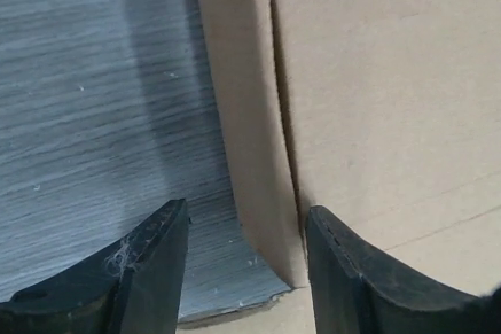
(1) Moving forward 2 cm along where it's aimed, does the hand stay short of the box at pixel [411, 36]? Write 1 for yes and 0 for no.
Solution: 1
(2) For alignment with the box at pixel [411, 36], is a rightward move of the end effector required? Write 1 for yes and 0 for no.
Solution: 1
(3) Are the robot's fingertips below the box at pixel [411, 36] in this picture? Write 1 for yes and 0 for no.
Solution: 1
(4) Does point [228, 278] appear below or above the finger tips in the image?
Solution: below
